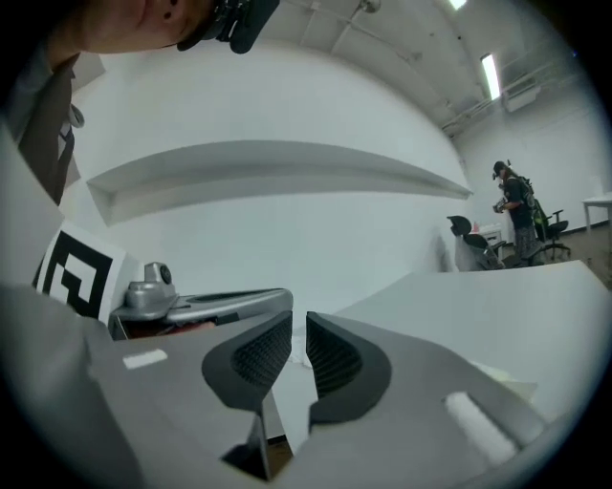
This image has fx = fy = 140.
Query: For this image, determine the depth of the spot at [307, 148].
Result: Close to 56.0 centimeters.
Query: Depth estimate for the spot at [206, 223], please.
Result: I'd say 49.8 centimeters.
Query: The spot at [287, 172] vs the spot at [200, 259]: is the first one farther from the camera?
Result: Yes
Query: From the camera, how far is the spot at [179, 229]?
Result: Close to 45.6 centimeters.
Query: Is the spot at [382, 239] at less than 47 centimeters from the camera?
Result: No
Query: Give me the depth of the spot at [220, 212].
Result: It's roughly 52.3 centimeters from the lens.
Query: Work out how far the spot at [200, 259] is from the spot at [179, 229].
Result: Somewhere around 14.9 centimeters.
